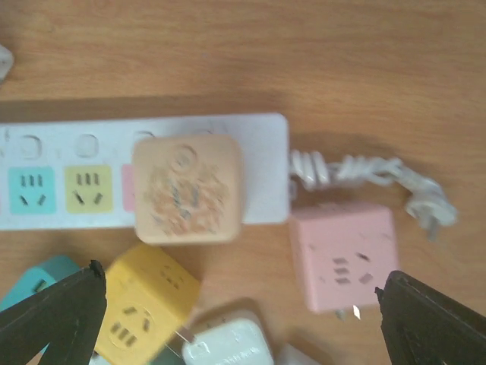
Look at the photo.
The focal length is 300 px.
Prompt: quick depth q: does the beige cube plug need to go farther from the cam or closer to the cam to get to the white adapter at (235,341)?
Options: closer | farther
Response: farther

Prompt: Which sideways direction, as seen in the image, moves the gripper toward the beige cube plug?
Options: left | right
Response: left

